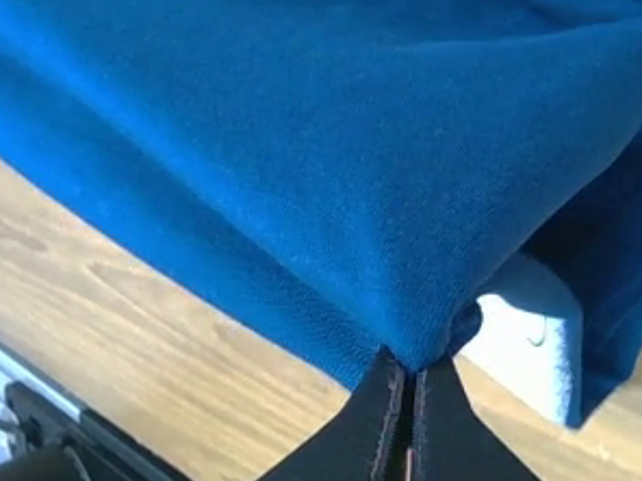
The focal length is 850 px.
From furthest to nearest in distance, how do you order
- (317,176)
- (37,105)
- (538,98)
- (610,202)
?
(610,202)
(37,105)
(538,98)
(317,176)

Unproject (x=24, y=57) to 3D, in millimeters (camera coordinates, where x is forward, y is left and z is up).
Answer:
(200, 65, 41)

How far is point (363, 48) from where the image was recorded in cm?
19.3

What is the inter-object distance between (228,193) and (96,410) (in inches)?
18.26

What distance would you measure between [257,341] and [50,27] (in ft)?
0.887

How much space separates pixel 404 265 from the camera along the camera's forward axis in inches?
5.51

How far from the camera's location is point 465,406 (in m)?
0.109

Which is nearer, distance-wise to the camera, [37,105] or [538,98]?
[538,98]

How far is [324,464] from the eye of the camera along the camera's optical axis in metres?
0.091

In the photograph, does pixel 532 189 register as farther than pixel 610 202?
No

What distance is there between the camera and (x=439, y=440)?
3.76 inches

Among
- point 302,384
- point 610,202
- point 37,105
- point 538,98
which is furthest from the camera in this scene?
point 302,384

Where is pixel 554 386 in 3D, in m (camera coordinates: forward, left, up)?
(0.290, -0.082, -0.051)

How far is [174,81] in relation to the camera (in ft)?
0.589

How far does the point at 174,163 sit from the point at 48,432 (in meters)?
0.512

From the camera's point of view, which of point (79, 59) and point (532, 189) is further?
point (79, 59)

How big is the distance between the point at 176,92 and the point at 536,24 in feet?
0.444

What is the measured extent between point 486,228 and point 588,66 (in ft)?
0.217

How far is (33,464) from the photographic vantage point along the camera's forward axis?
0.591m

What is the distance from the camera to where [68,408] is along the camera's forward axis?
2.019ft

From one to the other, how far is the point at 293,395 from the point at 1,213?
11.81 inches

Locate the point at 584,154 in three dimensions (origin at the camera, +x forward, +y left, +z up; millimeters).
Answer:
(176, -56, 18)

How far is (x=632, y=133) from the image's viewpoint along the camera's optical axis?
0.635 ft
